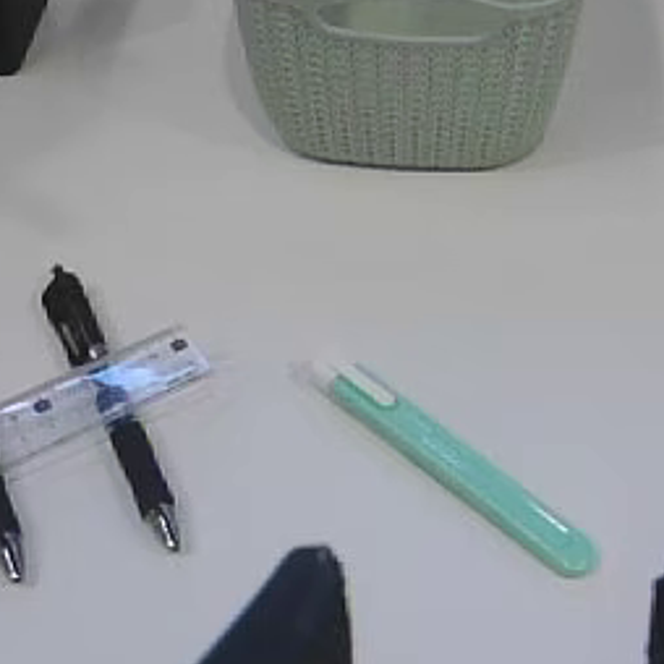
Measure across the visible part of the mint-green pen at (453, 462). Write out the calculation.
Physical size ≈ 12.6 cm
Edge pixels: (323, 363), (593, 570)
Size in pixels = √((593 - 323)² + (570 - 363)²) = 340 px
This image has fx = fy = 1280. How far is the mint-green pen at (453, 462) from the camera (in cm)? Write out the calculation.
Depth = focal length × physical size / size in pixels = 1280 × 12.6 / 340 = 47.4 cm
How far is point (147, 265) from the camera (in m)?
0.523
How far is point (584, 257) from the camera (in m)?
0.542
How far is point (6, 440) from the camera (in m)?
0.441
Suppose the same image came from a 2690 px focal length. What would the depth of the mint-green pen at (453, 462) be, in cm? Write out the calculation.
Depth = focal length × physical size / size in pixels = 2690 × 12.6 / 340 = 99.7 cm
